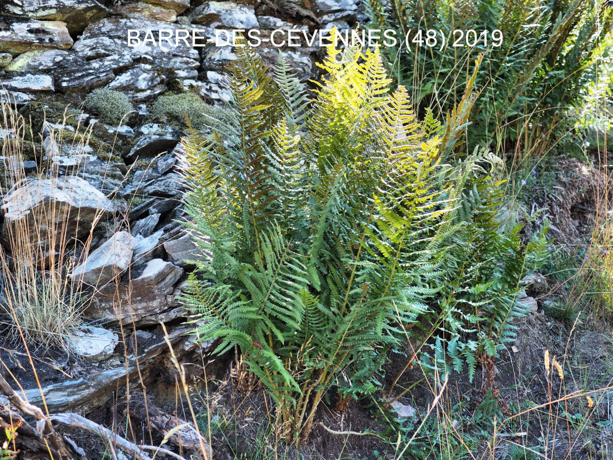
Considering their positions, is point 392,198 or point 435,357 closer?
point 392,198

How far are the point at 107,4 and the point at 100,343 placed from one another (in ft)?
9.37

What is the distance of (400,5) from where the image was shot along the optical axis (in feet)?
13.1

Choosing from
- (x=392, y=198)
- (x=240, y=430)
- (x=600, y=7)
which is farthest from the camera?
(x=600, y=7)

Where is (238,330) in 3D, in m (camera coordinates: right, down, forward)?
(-0.25, 0.37, 1.88)

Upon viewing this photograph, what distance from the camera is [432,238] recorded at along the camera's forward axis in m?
1.94

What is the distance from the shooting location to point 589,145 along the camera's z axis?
4.41 metres

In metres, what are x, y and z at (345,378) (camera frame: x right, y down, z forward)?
(0.17, 0.63, 2.20)

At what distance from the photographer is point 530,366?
9.59ft

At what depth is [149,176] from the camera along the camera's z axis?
3.09 metres

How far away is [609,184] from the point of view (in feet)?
13.3

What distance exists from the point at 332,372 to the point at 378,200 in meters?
0.73

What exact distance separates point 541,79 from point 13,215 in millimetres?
3733

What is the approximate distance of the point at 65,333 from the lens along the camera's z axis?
2.34 meters

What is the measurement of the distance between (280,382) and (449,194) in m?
1.10

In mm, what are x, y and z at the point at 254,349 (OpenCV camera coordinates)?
(-196, 451, 1941)

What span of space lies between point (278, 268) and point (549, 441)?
1711 millimetres

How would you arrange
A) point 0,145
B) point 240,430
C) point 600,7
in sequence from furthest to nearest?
point 600,7
point 0,145
point 240,430

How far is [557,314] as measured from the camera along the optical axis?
3.25 meters

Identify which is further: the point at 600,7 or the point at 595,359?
the point at 600,7

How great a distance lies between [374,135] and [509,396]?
5.44 feet

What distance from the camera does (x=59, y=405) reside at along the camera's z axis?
212 centimetres

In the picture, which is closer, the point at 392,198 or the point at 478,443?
the point at 392,198
